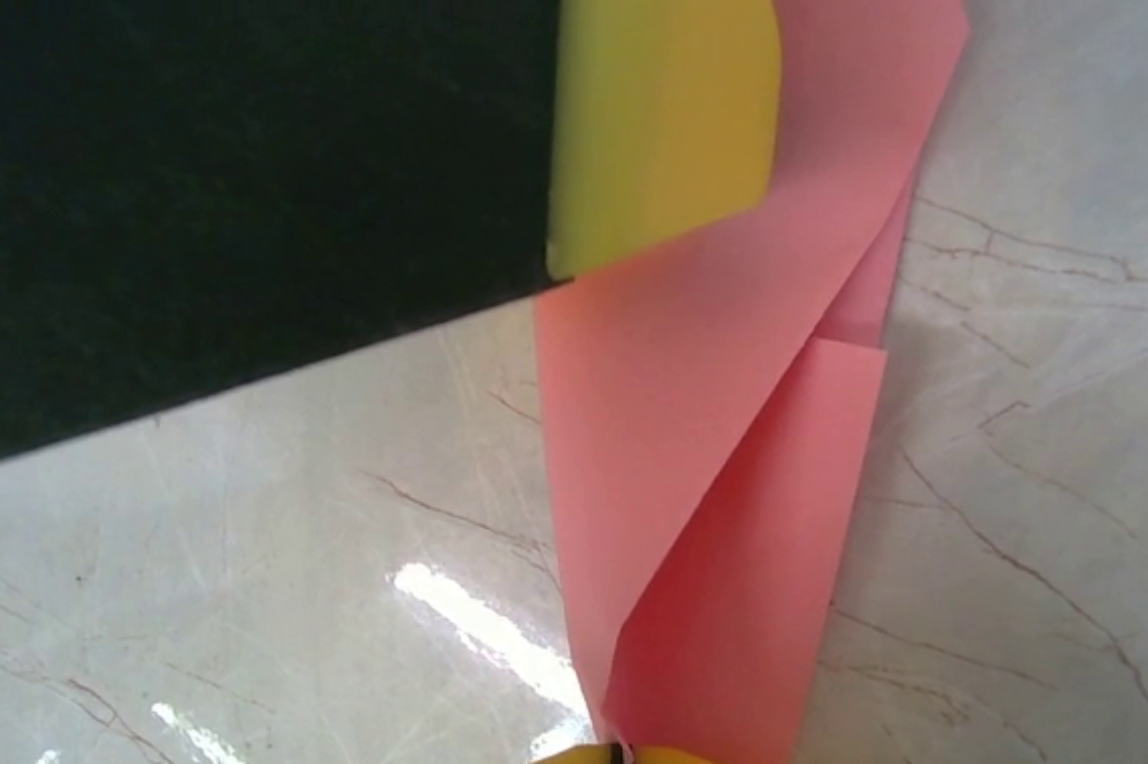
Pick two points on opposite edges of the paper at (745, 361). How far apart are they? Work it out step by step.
True size ≈ 4.3 cm
Endpoints: (536, 312), (876, 393)
Size in the image = sqrt((876 - 536)^2 + (393 - 312)^2) = 350 px
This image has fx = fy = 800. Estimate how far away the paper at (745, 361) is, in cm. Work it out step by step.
Distance from the camera = focal length * true size / size in the image = 800 * 4.3 / 350 = 9.8 cm
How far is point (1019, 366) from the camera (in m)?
0.08
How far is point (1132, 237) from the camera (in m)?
0.08
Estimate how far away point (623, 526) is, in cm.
9.8
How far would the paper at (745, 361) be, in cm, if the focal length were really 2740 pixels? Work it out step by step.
Distance from the camera = focal length * true size / size in the image = 2740 * 4.3 / 350 = 33.7 cm
